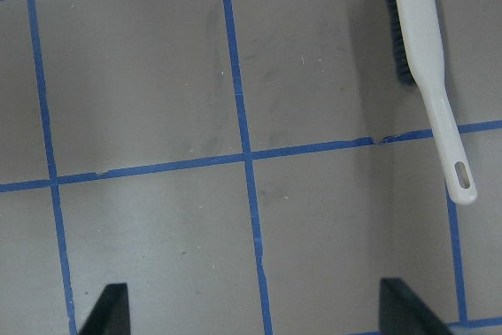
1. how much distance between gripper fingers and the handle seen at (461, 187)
Approximately 338 mm.
